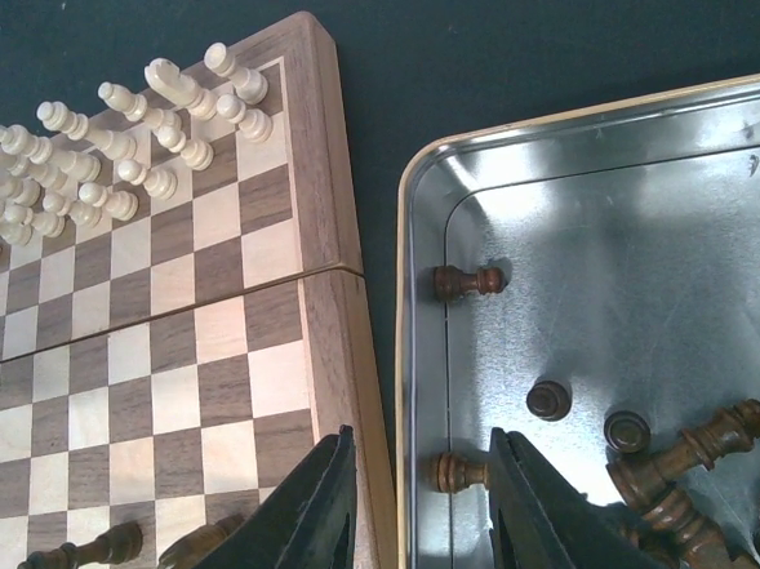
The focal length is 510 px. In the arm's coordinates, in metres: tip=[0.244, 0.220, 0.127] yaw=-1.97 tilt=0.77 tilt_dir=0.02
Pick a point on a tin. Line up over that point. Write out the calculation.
Tin: at (620, 155)
Where the gripper would land: (527, 432)
Error right in the image ~ 0.044 m
Error up in the image ~ 0.104 m
Image right, in the arm's axes = (cos(yaw), sin(yaw)) = (cos(-1.97), sin(-1.97)) = (-0.389, -0.921)
Image up, in the arm's axes = (-sin(yaw), cos(yaw)) = (0.921, -0.389)
Move = error right * image right + error up * image up = 0.044 * (-0.389, -0.921) + 0.104 * (0.921, -0.389) = (0.079, -0.081) m
New position = tip + move = (0.244, 0.220) + (0.079, -0.081) = (0.323, 0.139) m
Distance to move = sqrt(0.079**2 + (-0.081)**2) = 0.113 m
Lined up to begin with (within 0.02 m)? 0.113 >= 0.02, so no
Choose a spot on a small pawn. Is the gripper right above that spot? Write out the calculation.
Small pawn: at (454, 470)
Where the gripper would land: (527, 432)
Error right in the image ~ -0.026 m
Error up in the image ~ -0.014 m
Image right, in the arm's axes = (cos(yaw), sin(yaw)) = (cos(-1.97), sin(-1.97)) = (-0.389, -0.921)
Image up, in the arm's axes = (-sin(yaw), cos(yaw)) = (0.921, -0.389)
Move = error right * image right + error up * image up = -0.026 * (-0.389, -0.921) + (-0.014) * (0.921, -0.389) = (-0.003, 0.029) m
New position = tip + move = (0.244, 0.220) + (-0.003, 0.029) = (0.241, 0.249) m
Distance to move = sqrt((-0.003)**2 + 0.029**2) = 0.029 m
Lined up (within 0.02 m)? 0.029 >= 0.02, so no
